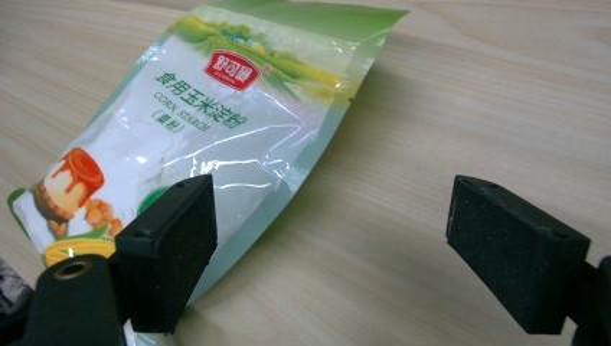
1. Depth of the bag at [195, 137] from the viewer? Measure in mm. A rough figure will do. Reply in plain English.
Around 157 millimetres.
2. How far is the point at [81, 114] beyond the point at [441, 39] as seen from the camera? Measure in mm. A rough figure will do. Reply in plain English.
Just about 79 millimetres.
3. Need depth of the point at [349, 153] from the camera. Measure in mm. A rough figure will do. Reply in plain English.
Looks like 167 millimetres.
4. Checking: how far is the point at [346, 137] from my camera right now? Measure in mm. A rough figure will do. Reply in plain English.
The point at [346, 137] sits about 171 millimetres away.
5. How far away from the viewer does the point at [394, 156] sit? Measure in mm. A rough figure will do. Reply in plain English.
About 159 millimetres from the camera.
